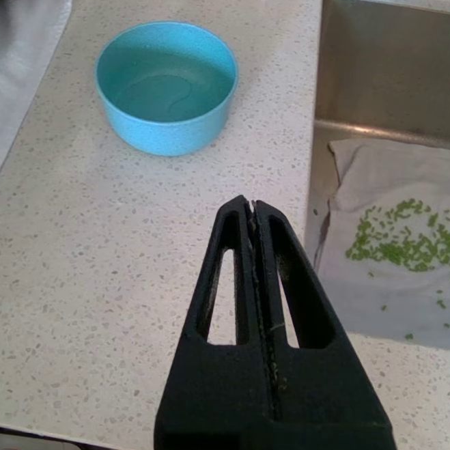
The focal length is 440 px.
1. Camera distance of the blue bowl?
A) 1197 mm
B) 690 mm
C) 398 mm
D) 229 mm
C)
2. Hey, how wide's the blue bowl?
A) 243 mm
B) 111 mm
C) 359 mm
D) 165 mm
B)
